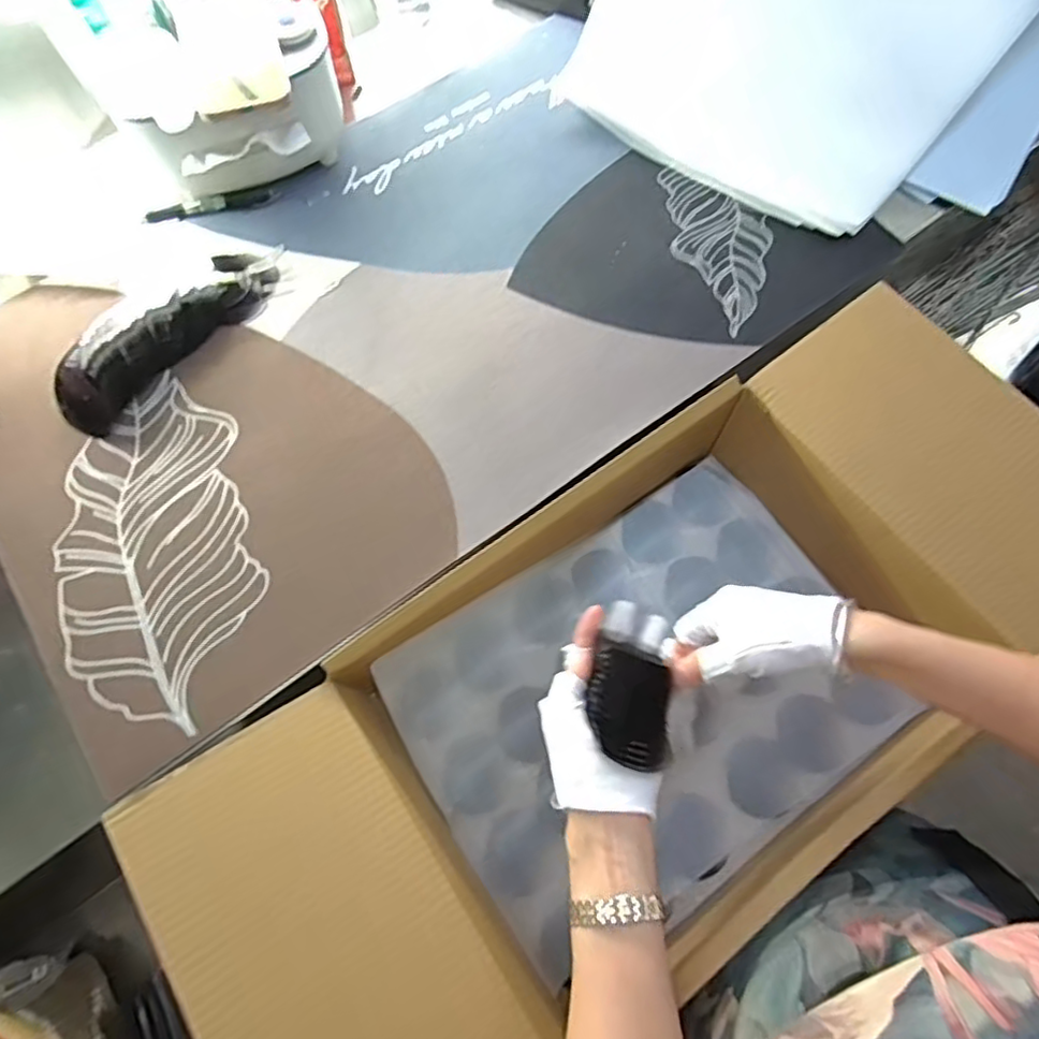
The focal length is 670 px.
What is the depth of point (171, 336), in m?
0.556
